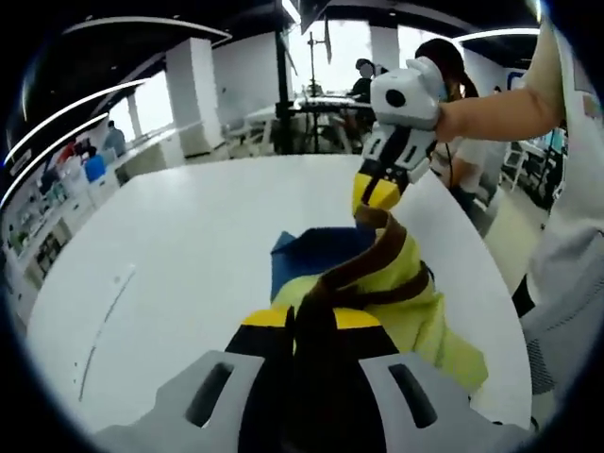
The point at [159, 275] has a depth from the camera of 22.8 cm.
A straight line from the point at [159, 275] to the white table seen at [189, 226] would be 11.3 cm long.
The vector from the point at [307, 73] to the point at [403, 338] has a length of 429.7 cm.
The camera is separated from the point at [349, 61] by 285.9 cm.
